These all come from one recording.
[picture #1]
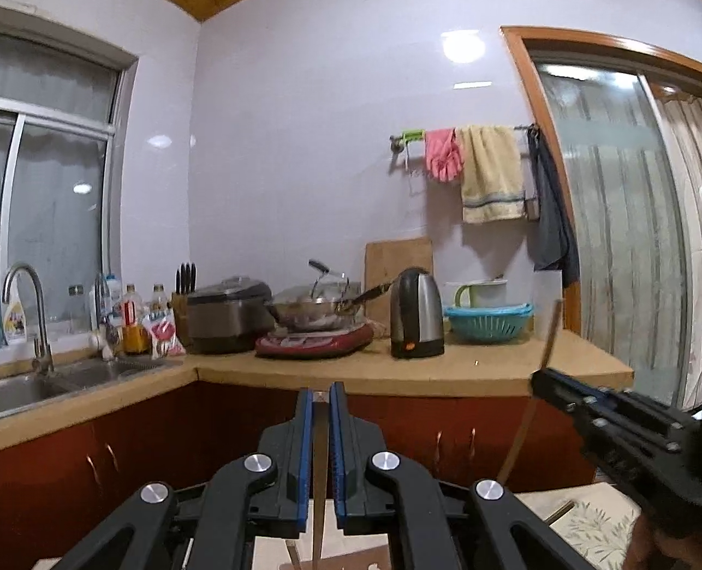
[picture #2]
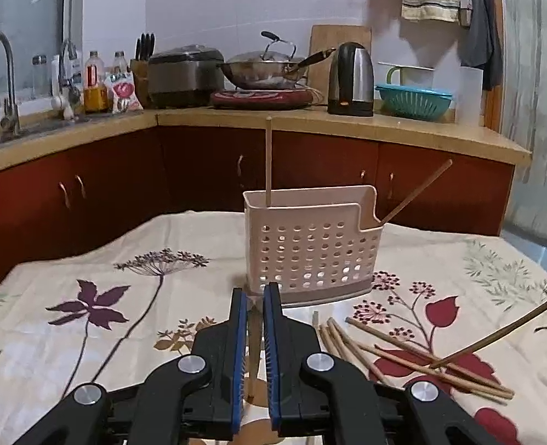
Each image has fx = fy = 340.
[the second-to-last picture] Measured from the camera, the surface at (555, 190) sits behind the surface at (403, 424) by 0.287 metres.
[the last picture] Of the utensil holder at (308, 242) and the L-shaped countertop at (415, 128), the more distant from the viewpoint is the L-shaped countertop.
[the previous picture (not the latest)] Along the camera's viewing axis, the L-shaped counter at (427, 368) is 0.743 metres out.
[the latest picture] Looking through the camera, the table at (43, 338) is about 0.341 metres away.
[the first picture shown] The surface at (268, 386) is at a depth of 0.793 metres.
